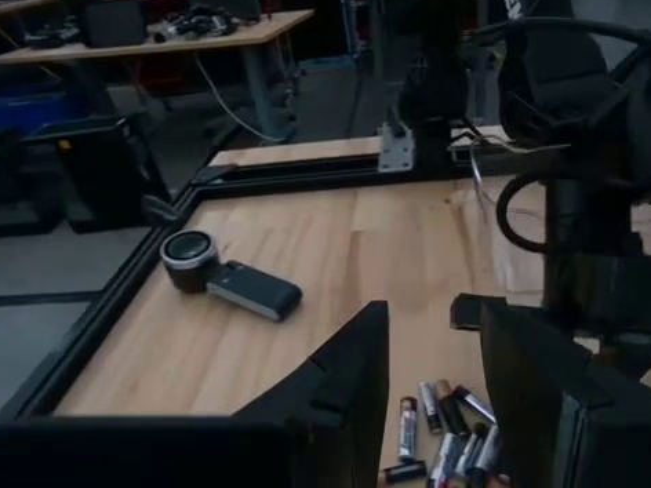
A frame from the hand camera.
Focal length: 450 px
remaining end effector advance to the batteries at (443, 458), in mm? 146mm
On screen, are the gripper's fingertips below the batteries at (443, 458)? no
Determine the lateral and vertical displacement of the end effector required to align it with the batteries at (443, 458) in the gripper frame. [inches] right 1.2in and down 7.6in
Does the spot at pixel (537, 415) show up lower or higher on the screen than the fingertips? lower
